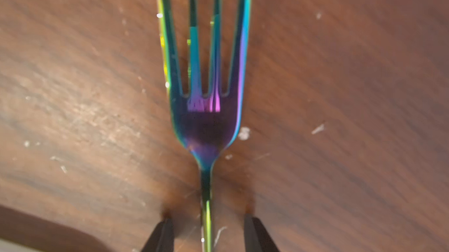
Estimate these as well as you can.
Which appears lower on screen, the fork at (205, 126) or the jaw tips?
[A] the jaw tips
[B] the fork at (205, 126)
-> [A]
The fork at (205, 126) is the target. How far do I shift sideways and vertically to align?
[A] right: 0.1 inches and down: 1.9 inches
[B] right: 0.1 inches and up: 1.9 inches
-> [B]
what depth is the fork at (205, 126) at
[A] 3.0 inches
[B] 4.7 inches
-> [A]
